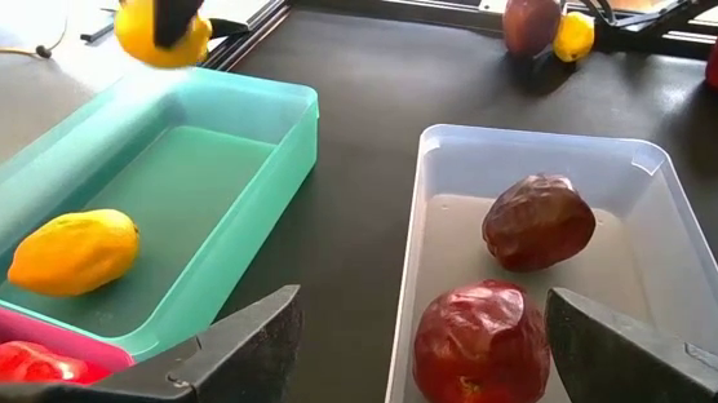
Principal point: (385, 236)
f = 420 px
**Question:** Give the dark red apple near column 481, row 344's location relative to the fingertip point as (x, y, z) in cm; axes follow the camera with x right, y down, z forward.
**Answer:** (3.4, 3.1, 8.5)

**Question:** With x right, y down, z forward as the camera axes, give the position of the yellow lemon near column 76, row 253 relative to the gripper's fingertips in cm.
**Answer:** (-21.3, -0.8, 16.2)

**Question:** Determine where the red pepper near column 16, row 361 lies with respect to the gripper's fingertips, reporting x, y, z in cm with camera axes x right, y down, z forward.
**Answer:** (-18.6, 4.0, 8.7)

